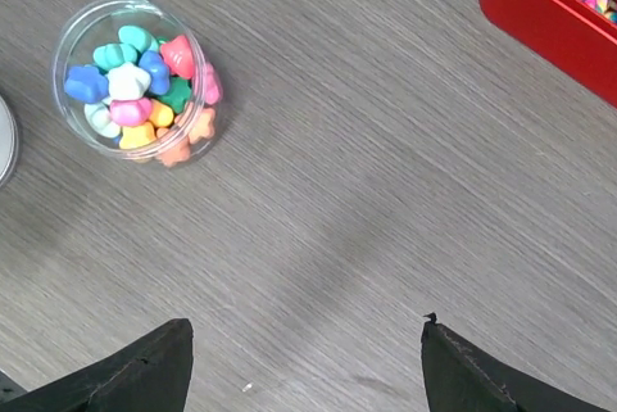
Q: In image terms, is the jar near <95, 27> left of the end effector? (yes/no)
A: yes
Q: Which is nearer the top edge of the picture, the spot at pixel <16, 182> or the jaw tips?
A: The spot at pixel <16, 182> is nearer the top of the picture than the jaw tips.
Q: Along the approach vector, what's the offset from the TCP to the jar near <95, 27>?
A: Roughly 20.1 cm ahead of the tips.
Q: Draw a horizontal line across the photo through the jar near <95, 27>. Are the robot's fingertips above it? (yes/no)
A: No.
